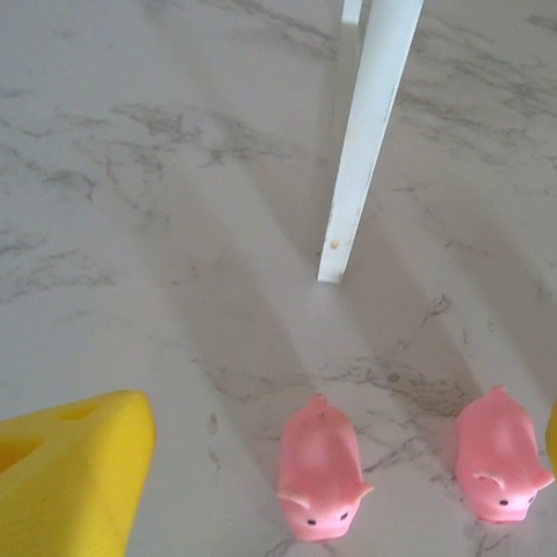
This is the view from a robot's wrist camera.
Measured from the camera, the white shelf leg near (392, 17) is 4.2 inches away.
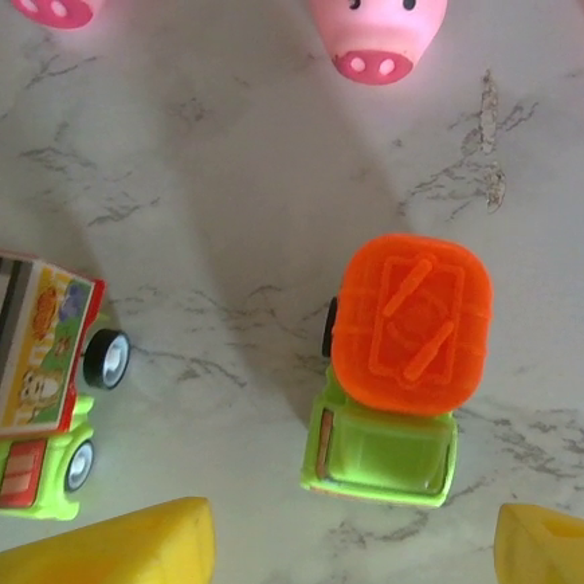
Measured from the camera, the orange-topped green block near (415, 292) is 3.2 inches away.
